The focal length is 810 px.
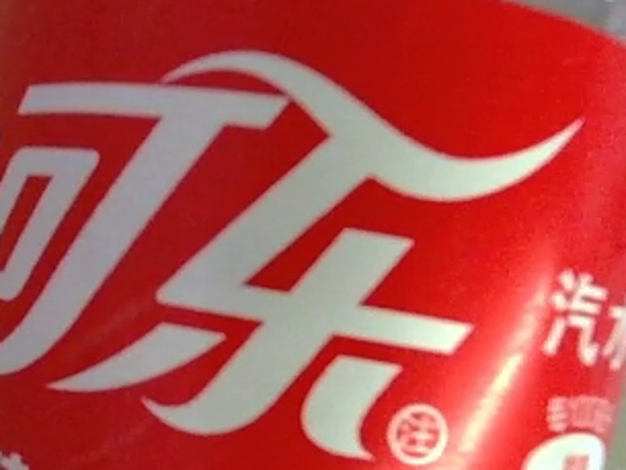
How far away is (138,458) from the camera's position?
0.049m

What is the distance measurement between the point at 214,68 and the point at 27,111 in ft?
0.047

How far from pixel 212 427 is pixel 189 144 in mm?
18

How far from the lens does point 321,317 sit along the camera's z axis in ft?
0.162

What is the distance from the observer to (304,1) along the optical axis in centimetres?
5.1

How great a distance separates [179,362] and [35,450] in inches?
0.49

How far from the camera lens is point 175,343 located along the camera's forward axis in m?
0.049

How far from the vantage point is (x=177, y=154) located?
0.050m

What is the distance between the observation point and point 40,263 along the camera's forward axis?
0.052 meters

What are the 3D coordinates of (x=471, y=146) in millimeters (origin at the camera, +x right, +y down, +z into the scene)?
(9, -5, 52)

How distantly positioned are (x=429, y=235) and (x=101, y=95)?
0.074ft

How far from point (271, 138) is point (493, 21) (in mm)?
15

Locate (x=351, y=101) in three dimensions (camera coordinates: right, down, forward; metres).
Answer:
(0.002, -0.008, 0.051)

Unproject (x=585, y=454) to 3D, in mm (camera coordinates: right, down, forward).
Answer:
(18, 15, 57)

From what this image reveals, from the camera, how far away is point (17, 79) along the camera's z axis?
5.6cm

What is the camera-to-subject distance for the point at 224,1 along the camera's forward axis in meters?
0.051

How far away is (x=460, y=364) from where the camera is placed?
5.1 centimetres
